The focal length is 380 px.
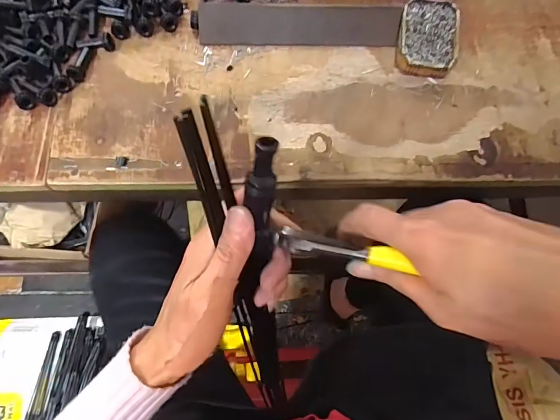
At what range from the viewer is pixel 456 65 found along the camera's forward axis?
1.427 feet

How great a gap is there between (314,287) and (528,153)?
72.3 centimetres

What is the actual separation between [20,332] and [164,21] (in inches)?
38.32

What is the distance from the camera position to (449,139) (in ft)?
1.33

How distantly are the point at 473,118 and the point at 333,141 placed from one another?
0.494ft

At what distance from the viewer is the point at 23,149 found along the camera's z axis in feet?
1.25

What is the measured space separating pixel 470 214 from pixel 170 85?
13.29 inches

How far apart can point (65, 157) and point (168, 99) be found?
121 millimetres

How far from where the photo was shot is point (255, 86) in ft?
1.38

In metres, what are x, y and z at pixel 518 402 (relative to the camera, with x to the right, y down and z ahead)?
(0.451, 0.365, 0.699)

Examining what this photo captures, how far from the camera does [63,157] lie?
0.38m

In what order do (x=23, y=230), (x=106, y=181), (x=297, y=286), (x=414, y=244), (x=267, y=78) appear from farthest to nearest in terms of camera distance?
1. (x=297, y=286)
2. (x=23, y=230)
3. (x=267, y=78)
4. (x=106, y=181)
5. (x=414, y=244)

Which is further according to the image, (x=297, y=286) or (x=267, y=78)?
(x=297, y=286)

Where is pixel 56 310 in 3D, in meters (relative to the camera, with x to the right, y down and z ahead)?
(-0.638, 0.287, 1.031)

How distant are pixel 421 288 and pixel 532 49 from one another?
1.264 feet

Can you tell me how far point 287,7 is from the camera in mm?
426

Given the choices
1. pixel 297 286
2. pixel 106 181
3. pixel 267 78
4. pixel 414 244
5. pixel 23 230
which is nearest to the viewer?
pixel 414 244

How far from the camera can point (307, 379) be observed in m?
0.43

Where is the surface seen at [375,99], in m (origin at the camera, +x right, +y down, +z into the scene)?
(0.103, -0.118, 0.423)

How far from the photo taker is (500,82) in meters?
0.43

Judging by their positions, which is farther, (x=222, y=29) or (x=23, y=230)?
(x=23, y=230)

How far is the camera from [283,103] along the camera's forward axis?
416 mm
